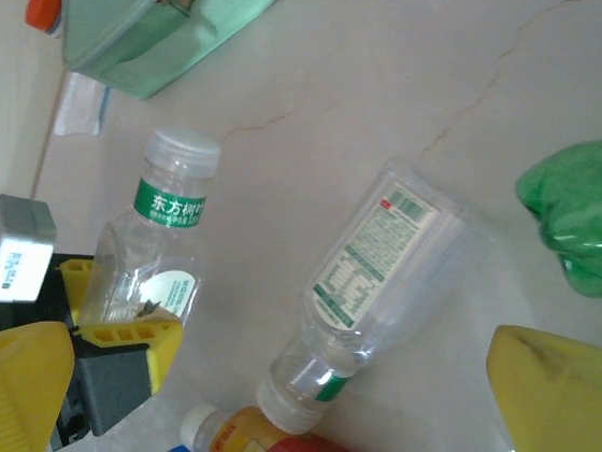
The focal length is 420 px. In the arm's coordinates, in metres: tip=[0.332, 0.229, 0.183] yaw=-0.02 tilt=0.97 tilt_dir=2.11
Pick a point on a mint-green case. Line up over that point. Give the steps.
Mint-green case: at (153, 2)
Spot straight below the gripper: (477, 335)
Offset right in the image ≈ -0.197 m
Offset up in the image ≈ 0.260 m
Image right, in the arm's axes = (cos(yaw), sin(yaw)) = (cos(-0.02), sin(-0.02)) = (1.000, -0.020)
Image up, in the arm's axes = (-sin(yaw), cos(yaw)) = (0.020, 1.000)
Move = offset right × image right + offset up × image up = -0.197 × (1.000, -0.020) + 0.260 × (0.020, 1.000) = (-0.192, 0.264) m
New position = tip + move = (0.332, 0.229) + (-0.192, 0.264) = (0.140, 0.493) m
Length of the move = √((-0.192)² + 0.264²) = 0.326 m
Lined up already (within 0.02 m)? 0.326 ≥ 0.02, so no
